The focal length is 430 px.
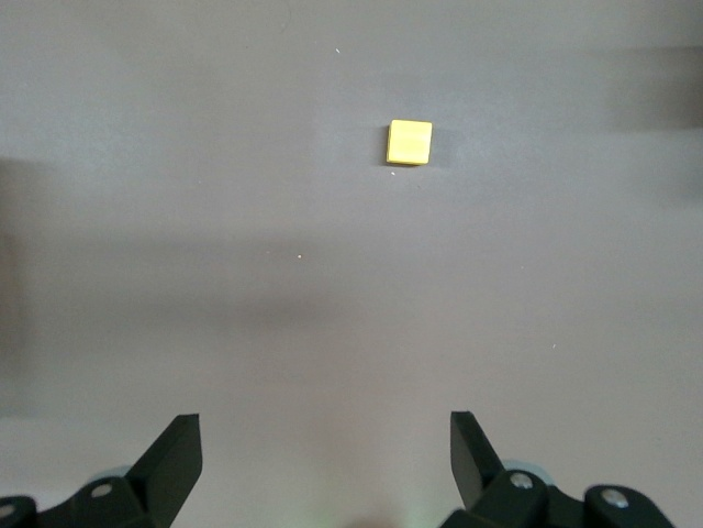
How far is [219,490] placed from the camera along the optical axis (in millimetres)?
668

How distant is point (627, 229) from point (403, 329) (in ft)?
1.102

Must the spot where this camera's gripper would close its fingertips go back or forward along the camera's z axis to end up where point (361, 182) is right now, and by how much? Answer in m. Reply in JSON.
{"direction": "forward", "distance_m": 0.411}

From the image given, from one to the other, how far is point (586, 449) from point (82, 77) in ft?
2.919

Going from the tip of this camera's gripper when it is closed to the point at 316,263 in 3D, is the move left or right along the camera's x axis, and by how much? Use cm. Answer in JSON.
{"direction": "left", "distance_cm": 4.2}

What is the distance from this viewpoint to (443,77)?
1.797 feet

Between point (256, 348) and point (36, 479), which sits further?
point (36, 479)

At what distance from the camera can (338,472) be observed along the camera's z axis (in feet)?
2.152

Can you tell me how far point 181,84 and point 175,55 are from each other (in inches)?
1.42

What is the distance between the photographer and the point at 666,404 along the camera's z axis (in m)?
0.621

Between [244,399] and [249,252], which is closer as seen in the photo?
[249,252]

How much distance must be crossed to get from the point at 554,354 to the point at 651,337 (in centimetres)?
14.0

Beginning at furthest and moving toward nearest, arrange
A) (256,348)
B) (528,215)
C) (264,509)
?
(264,509) → (256,348) → (528,215)

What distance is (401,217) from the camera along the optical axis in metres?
0.582

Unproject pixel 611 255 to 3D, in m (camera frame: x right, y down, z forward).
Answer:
(0.355, -0.014, 0.583)

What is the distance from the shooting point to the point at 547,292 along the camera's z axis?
1.952 feet

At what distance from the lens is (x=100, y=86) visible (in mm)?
562

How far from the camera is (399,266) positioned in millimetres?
595

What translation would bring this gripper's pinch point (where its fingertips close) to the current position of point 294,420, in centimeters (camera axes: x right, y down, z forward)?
(-7.9, 17.5, 47.8)

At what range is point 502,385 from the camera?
0.623 m

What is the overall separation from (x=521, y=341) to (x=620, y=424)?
203 mm

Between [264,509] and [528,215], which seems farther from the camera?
[264,509]

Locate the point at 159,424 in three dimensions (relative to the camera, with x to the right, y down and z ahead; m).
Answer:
(-0.299, 0.243, 0.650)

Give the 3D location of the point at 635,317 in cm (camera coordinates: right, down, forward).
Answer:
(39.9, 7.3, 59.8)

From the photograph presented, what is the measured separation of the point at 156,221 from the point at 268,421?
336 millimetres

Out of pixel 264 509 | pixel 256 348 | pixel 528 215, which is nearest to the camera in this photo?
pixel 528 215

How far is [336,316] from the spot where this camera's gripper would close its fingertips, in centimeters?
44.7
